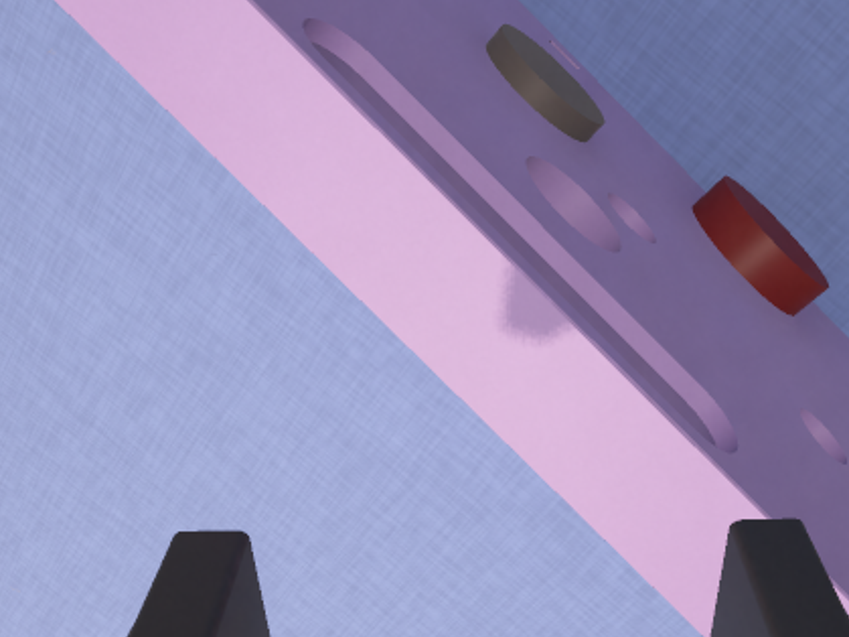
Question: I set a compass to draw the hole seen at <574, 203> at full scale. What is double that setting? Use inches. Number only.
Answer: 1.2

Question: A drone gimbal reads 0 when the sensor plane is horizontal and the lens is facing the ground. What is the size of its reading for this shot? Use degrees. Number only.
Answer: 27

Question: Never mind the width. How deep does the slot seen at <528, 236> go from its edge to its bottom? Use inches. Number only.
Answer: 0.2

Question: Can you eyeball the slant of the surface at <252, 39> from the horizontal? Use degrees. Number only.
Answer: 0

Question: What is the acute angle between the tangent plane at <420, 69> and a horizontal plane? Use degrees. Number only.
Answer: 90

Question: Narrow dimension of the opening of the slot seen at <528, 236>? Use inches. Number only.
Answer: 0.8

